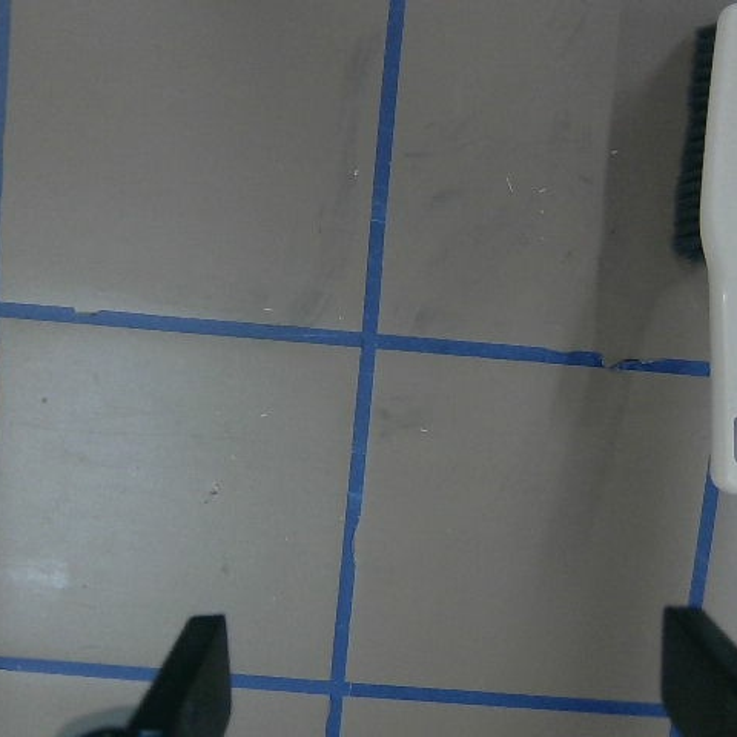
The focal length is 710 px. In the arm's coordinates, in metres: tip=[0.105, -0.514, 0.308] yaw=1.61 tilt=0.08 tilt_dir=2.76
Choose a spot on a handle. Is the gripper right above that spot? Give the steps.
Handle: pixel (730, 310)
Going straight down, the gripper lands at: (395, 442)
Error right in the image ≈ 0.188 m
Error up in the image ≈ 0.080 m
Image right, in the arm's axes = (cos(yaw), sin(yaw)) = (cos(1.61), sin(1.61)) = (-0.039, 0.999)
Image up, in the arm's axes = (-sin(yaw), cos(yaw)) = (-0.999, -0.039)
Move = error right · image right + error up · image up = 0.188 · (-0.039, 0.999) + 0.080 · (-0.999, -0.039) = (-0.087, 0.185) m
Goal = tip + move = (0.105, -0.514) + (-0.087, 0.185) = (0.018, -0.329) m
Length of the move = √((-0.087)² + 0.185²) = 0.204 m
Lined up (within 0.02 m)? 0.204 ≥ 0.02, so no
